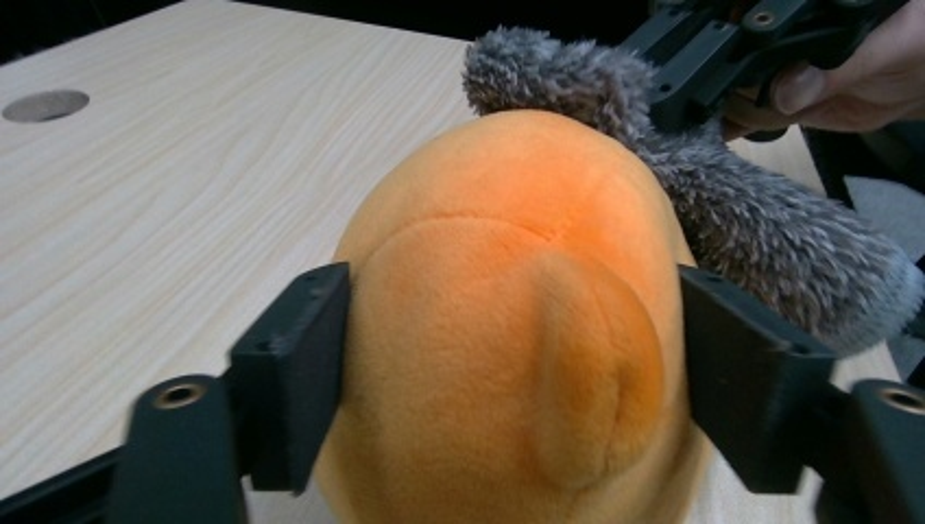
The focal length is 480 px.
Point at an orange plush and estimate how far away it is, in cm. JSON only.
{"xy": [513, 328], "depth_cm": 7.5}
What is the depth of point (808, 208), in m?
0.122
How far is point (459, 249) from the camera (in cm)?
8.0
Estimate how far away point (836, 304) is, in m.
0.118
